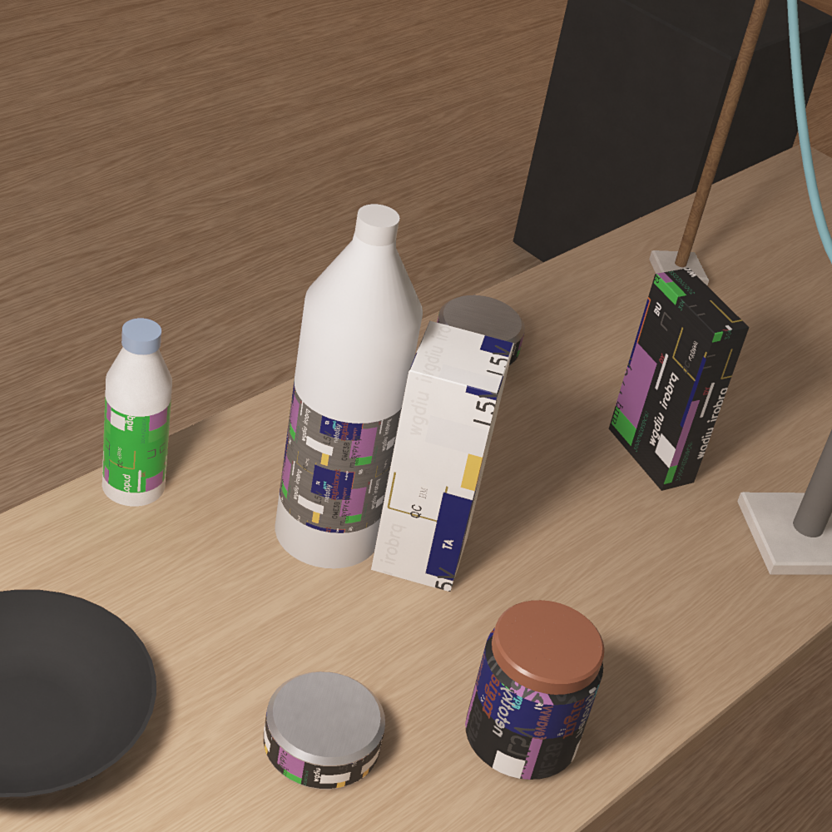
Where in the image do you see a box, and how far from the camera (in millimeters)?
(676, 377), 1362 millimeters

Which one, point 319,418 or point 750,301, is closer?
point 319,418

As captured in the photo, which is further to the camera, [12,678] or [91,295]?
[91,295]

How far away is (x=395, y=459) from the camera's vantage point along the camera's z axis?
3.956 feet

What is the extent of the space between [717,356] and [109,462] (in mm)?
513

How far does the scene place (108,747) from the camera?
3.567 feet

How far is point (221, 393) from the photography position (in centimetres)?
255.3

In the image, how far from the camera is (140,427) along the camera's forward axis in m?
1.24

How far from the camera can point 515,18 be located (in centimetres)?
382.3

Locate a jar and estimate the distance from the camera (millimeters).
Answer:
[535, 689], 1080 millimeters

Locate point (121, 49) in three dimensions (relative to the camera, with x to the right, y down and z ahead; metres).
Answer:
(-0.636, -0.792, 3.398)

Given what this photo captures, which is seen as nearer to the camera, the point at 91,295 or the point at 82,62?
the point at 91,295

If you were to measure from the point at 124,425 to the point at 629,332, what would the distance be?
0.58m

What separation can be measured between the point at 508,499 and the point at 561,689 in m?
0.32

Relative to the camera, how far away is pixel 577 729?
3.668 feet

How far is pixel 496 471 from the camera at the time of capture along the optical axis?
4.600 ft

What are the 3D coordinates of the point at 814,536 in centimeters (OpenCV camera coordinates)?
(34.8, 10.5, 137.5)

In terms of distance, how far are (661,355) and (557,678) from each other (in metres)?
0.40

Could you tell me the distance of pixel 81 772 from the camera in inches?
42.00
